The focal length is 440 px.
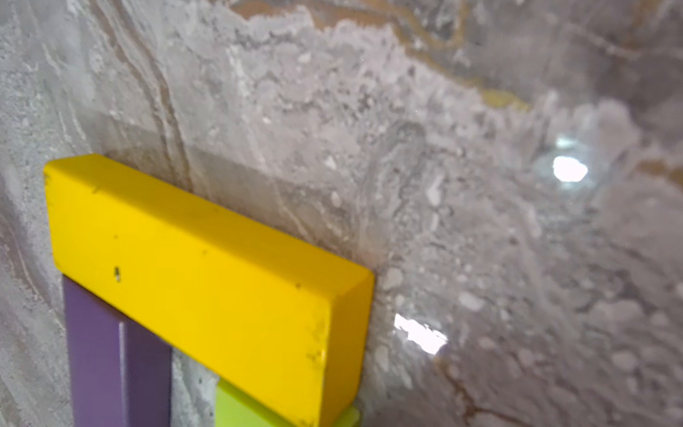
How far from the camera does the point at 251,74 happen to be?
92mm

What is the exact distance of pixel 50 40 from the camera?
13.0cm

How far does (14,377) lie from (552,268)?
0.242 m

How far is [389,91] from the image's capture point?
7.6 cm

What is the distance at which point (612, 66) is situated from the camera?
0.057 metres

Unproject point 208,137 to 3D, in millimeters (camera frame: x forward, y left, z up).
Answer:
(104, 30, 16)

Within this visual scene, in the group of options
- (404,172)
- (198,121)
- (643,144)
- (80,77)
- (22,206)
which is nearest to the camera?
(643,144)

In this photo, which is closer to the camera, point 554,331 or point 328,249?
point 554,331

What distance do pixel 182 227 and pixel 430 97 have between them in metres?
0.056

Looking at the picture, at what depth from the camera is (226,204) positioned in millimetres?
106

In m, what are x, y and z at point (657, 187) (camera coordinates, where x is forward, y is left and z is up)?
(0.058, -0.043, 0.003)

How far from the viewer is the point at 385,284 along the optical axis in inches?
3.39

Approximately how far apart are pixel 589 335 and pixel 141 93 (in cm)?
11.0

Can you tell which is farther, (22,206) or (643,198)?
(22,206)

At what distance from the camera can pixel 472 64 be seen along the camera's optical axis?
2.66 inches

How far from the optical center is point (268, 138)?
9.4 centimetres

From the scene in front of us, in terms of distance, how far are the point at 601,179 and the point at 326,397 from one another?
58 mm

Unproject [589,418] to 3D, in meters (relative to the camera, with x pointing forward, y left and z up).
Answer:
(0.070, -0.041, -0.031)

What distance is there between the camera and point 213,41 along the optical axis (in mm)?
96

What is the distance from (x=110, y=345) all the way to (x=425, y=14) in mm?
109

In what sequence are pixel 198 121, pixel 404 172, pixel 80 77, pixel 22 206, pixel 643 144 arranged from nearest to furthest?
pixel 643 144 < pixel 404 172 < pixel 198 121 < pixel 80 77 < pixel 22 206

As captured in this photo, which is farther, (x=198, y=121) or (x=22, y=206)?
(x=22, y=206)
